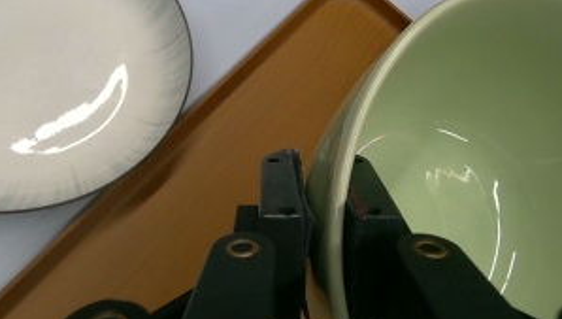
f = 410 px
How far is the bowl near (523, 155) located from the point at (110, 291)? Give it in inches.
roughly 7.9 in

The point at (353, 259) or the bowl near (523, 155): which one is nearer the camera?
the point at (353, 259)

Looking from the camera, how much further away is the point at (251, 129) than the point at (455, 159)? Give it in inches.
roughly 4.3 in

Give me the range from the camera to the point at (368, 59). Give it in inches.
roughly 12.0 in

How far away from the viewer does the point at (148, 53) sit? Give it in inches.
roughly 9.9 in

Depth estimate for the point at (110, 291), please. Give it in inches.
roughly 8.4 in

Find the depth of the point at (332, 219). Give it in inches.
roughly 3.1 in

